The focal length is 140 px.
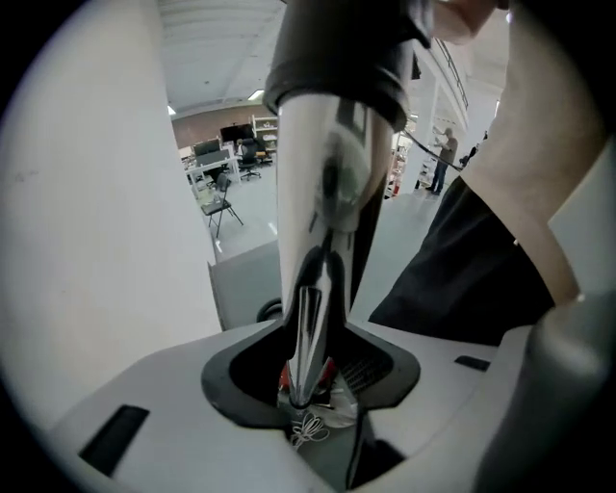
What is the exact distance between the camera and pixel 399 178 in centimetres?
238.5

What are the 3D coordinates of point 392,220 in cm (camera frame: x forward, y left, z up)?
(183.7, -114.5, 35.5)

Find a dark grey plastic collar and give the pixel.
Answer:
(337, 68)

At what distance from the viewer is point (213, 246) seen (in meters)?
1.728

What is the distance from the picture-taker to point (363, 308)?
1031mm

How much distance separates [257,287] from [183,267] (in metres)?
0.562

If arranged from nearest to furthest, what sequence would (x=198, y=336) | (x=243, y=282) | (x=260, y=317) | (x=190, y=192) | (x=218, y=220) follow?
(x=198, y=336)
(x=260, y=317)
(x=243, y=282)
(x=190, y=192)
(x=218, y=220)

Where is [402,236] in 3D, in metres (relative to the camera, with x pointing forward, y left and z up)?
(1.614, -1.152, 0.126)

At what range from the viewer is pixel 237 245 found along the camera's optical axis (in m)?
1.776

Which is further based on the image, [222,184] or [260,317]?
[222,184]

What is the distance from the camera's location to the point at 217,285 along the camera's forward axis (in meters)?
1.069

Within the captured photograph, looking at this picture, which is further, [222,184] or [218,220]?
[218,220]

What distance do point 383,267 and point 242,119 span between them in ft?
18.231

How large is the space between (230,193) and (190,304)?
3160mm

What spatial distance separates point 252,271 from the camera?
119.3 centimetres

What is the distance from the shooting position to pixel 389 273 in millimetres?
1240

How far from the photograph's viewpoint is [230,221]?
216.3cm

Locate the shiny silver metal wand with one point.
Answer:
(313, 194)

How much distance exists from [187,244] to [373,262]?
1.556 m
